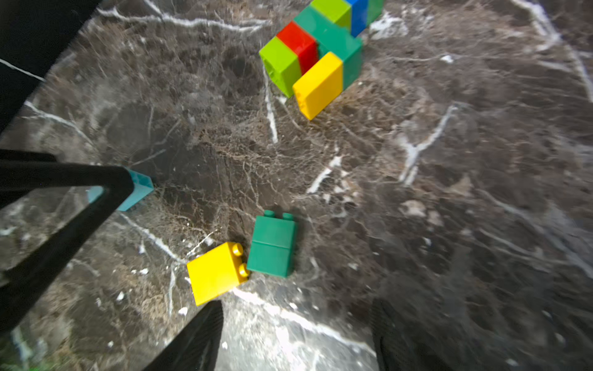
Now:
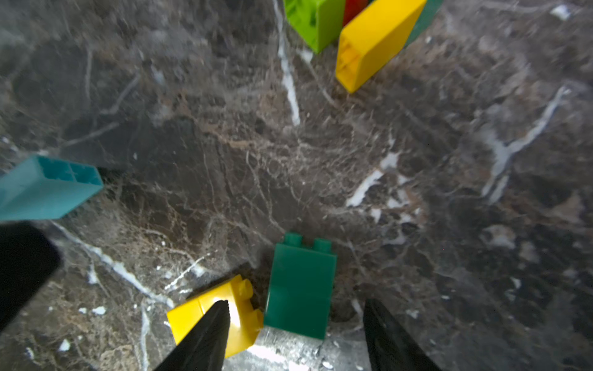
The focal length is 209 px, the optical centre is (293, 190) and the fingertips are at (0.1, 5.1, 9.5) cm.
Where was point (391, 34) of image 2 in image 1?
[324, 83]
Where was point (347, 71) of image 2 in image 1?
[305, 107]
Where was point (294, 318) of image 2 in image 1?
[265, 264]
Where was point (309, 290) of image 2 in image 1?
[276, 244]
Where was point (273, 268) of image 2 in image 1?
[254, 232]
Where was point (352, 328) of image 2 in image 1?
[310, 278]
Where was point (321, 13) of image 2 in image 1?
[284, 75]
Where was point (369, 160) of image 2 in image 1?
[322, 162]
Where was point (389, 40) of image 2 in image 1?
[324, 86]
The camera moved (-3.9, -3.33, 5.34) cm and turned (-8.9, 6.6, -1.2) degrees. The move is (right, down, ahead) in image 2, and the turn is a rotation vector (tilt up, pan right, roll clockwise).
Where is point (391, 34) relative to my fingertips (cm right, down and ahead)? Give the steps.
In image 1: (324, 83)
Lens distortion: small
Without the rotation = (324, 83) rotated by (8.9, -6.6, 1.2) degrees = (304, 40)
Parallax in x = 304 − 391 = -87 px
Pixels from centre = 304 − 293 = 11 px
Depth = (focal length × move right − pixels from centre × move ahead) / parallax = (209 × (-3.9) − 11 × 5.34) / (-87) = (-815.1 − 58.74) / (-87) = -873.84 / (-87) = 10.0 cm
Right of the camera ≈ 4.7 cm
Down from the camera ≈ -6.9 cm
Offset = (right, down, depth) − fingertips = (4.7, -6.9, 10.0) − (0.1, 5.1, 9.5) = (4.6, -12.0, 0.5) cm
Between the fingers? no
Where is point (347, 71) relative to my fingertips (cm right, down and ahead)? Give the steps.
In image 1: (305, 107)
Lens distortion: small
Without the rotation = (305, 107) rotated by (8.9, -6.6, 1.2) degrees = (283, 67)
Parallax in x = 283 − 347 = -64 px
Pixels from centre = 283 − 293 = -10 px
Depth = (focal length × move right − pixels from centre × move ahead) / parallax = (209 × (-3.9) − (-10) × 5.34) / (-64) = (-815.1 − (-53.4)) / (-64) = -761.7 / (-64) = 11.9 cm
Right of the camera ≈ 3.1 cm
Down from the camera ≈ -6.3 cm
Offset = (right, down, depth) − fingertips = (3.1, -6.3, 11.9) − (0.1, 5.1, 9.5) = (3.0, -11.4, 2.4) cm
Between the fingers? no
